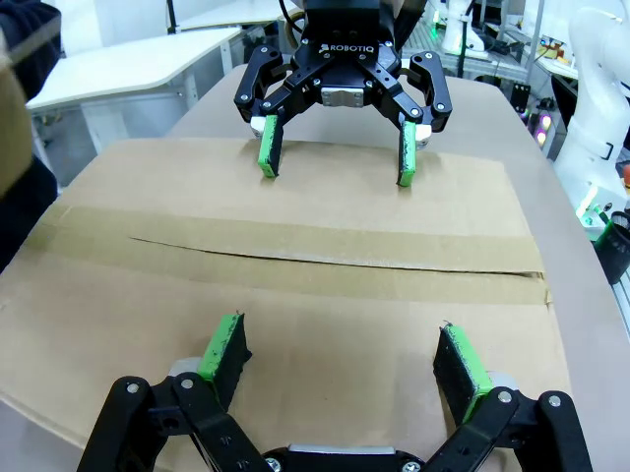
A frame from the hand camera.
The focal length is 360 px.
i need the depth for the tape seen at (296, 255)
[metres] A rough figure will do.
0.20 m
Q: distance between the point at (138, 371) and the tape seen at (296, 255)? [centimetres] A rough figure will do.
11 cm
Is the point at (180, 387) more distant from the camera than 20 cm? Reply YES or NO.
NO
